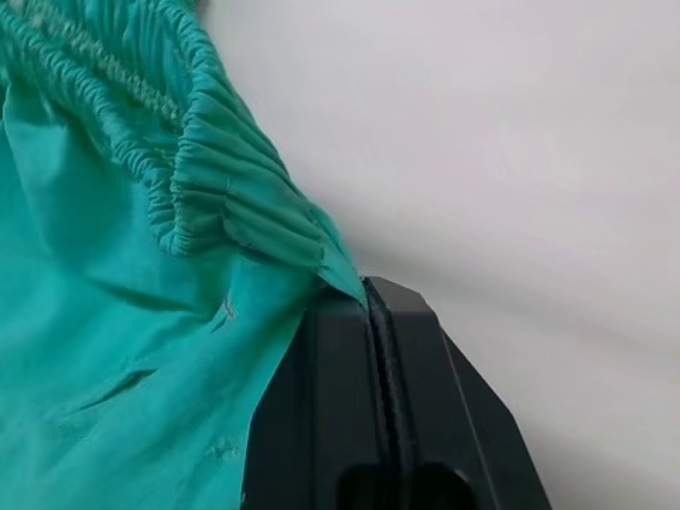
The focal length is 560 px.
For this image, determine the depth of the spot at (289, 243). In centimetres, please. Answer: The spot at (289, 243) sits 8.3 centimetres from the camera.
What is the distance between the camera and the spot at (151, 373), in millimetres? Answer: The spot at (151, 373) appears at a camera distance of 113 millimetres.
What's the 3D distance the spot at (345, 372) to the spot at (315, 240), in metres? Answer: As the crow flies, the spot at (345, 372) to the spot at (315, 240) is 0.024 metres.
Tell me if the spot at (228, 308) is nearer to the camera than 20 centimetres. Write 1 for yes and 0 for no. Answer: 1
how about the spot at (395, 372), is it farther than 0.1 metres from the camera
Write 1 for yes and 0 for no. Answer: 0
